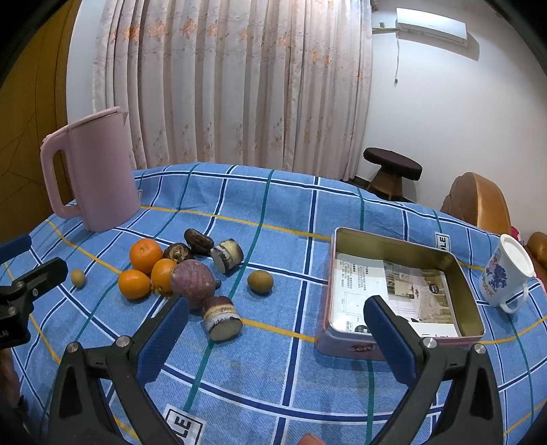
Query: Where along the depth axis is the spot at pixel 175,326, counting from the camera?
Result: 87 millimetres
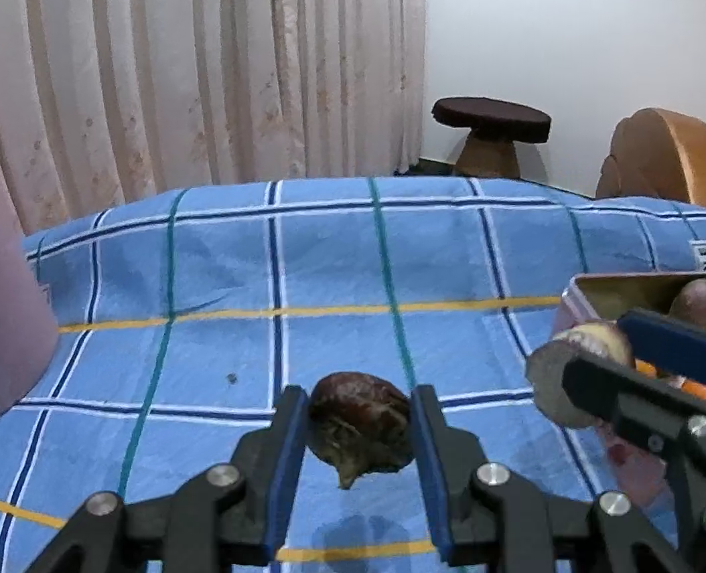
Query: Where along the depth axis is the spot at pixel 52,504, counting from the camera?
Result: 148 millimetres
